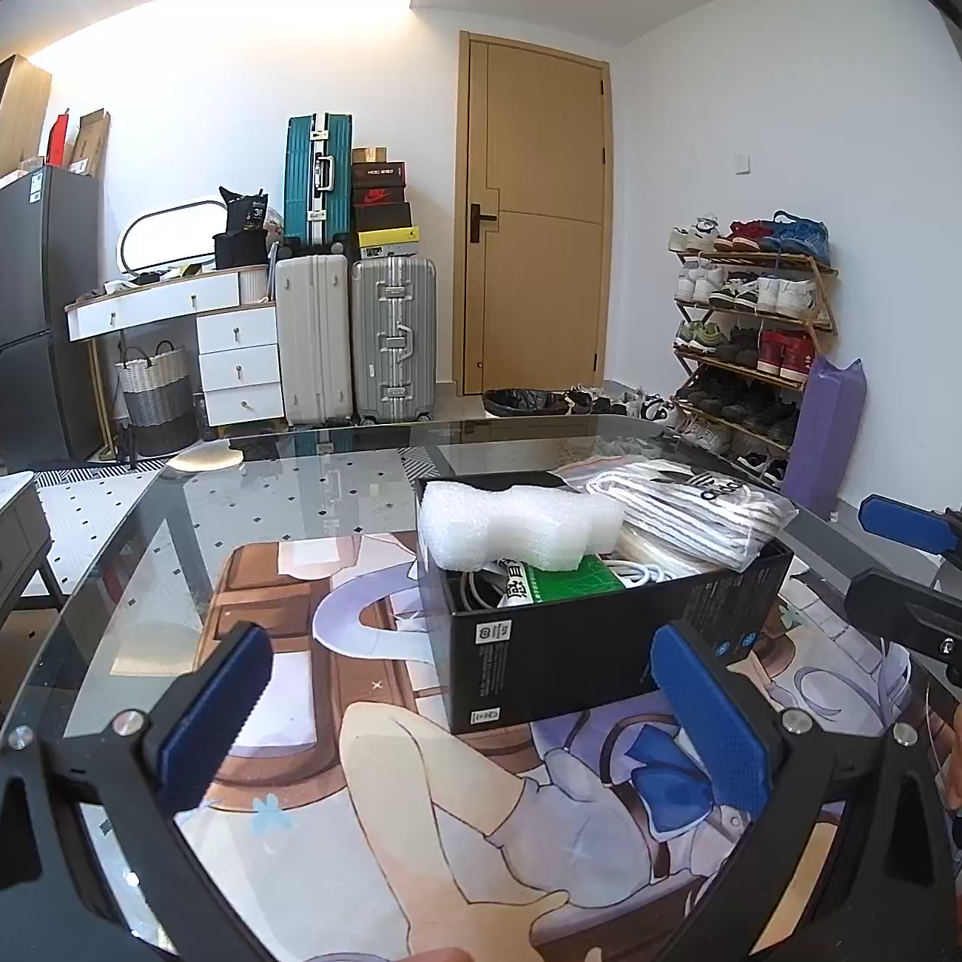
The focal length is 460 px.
Which one is less deep in the scene, the white foam block @ [550, 529] or the silver suitcase @ [394, 291]? That's the white foam block.
What's the length of the vector from the black box @ [509, 666] to the teal suitcase @ [320, 138]? Roughly 1.97m.
Is it the black box @ [509, 666] or the white suitcase @ [311, 285] that's closer to the camera? The black box, by the look of it.
